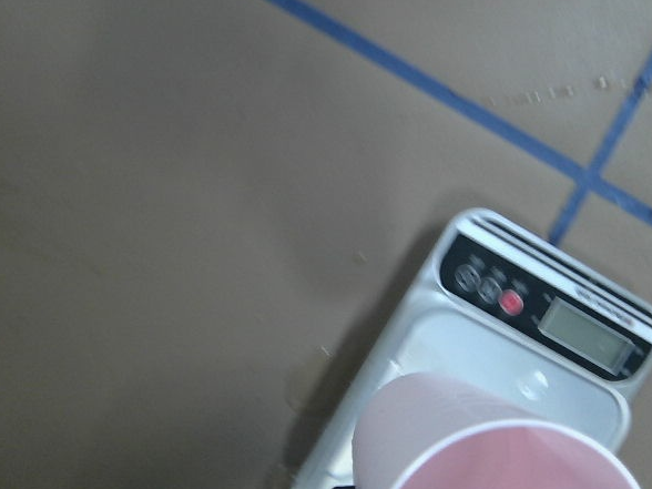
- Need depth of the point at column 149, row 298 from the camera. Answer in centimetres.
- Approximately 29.7 centimetres
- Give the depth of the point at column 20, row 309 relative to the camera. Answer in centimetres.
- Approximately 29.3 centimetres
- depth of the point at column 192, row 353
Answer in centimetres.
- Approximately 30.2 centimetres
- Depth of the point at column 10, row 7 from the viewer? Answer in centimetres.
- Approximately 27.8 centimetres
